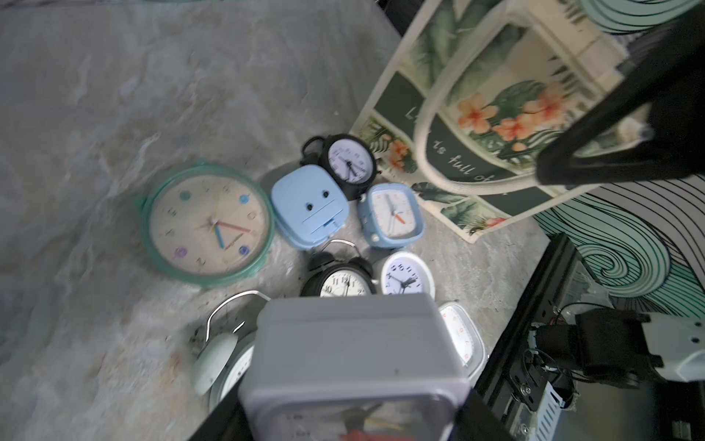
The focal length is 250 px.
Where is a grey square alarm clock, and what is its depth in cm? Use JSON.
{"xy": [356, 369], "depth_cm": 6.6}
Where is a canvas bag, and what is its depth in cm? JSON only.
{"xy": [495, 72], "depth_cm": 23.7}
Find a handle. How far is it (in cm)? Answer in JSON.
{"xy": [248, 293], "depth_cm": 28.2}
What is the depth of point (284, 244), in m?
0.320
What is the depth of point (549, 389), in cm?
40.9
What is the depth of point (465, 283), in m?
0.421
